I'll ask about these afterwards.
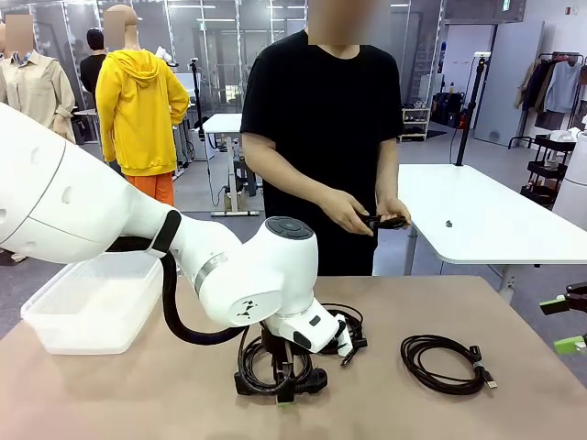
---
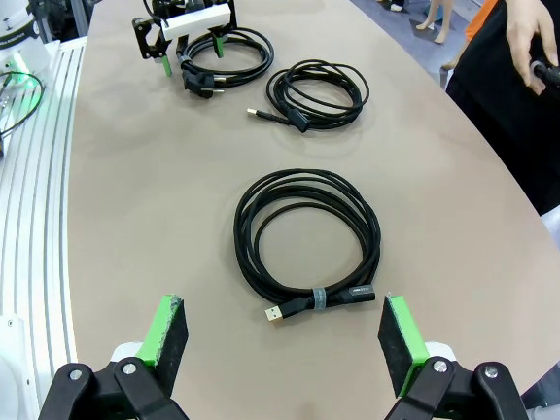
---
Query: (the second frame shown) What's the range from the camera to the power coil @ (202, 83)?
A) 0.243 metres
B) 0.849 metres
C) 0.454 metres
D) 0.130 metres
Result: C)
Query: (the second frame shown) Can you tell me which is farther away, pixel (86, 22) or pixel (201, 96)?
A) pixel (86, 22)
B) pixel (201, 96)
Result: A)
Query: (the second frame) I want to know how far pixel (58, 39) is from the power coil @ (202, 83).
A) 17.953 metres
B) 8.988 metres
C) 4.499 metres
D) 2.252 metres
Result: D)
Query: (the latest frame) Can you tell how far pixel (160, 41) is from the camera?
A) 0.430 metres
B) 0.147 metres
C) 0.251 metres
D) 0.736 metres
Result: A)
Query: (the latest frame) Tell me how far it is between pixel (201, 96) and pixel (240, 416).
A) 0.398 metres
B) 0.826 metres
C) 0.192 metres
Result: A)
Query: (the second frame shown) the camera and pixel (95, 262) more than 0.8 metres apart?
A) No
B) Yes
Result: A)
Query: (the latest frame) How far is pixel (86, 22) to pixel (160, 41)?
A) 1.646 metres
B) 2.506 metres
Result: A)
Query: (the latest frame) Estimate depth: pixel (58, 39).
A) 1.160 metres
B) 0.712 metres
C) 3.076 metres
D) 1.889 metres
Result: D)
